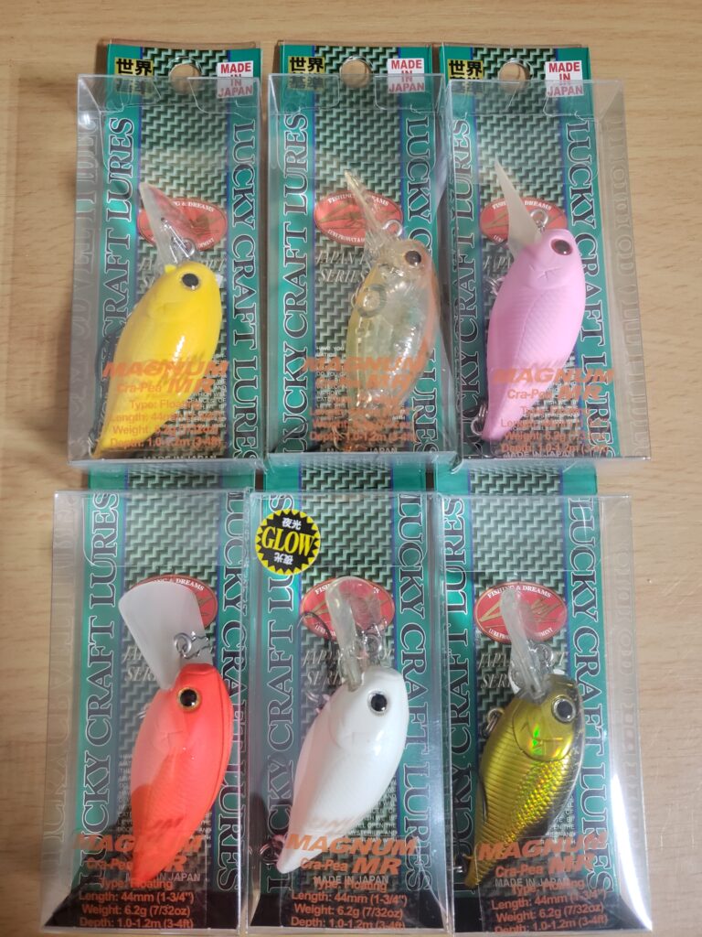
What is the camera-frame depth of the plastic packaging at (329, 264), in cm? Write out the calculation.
Edges: (364, 46), (364, 455)
Actual size across the line of sight ~ 8.4 cm
Apparent size = 455 - 46 = 409 px
Focal length ~ 700 px
Depth = focal length * actual size / apparent size = 700 * 8.4 / 409 = 14.4 cm
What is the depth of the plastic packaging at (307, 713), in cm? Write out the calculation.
Edges: (346, 494), (346, 928)
Actual size across the line of sight ~ 8.4 cm
Apparent size = 928 - 494 = 434 px
Depth = focal length * actual size / apparent size = 700 * 8.4 / 434 = 13.5 cm
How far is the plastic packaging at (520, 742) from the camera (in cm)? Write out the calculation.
Edges: (535, 496), (554, 933)
Actual size across the line of sight ~ 8.5 cm
Apparent size = sqrt((554 - 535)**2 + (933 - 496)**2) = 437 px
Depth = focal length * actual size / apparent size = 700 * 8.5 / 437 = 13.6 cm
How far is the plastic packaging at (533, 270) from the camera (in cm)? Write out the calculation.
Edges: (536, 80), (552, 457)
Actual size across the line of sight ~ 7.8 cm
Apparent size = sqrt((552 - 536)**2 + (457 - 80)**2) = 377 px
Depth = focal length * actual size / apparent size = 700 * 7.8 / 377 = 14.5 cm
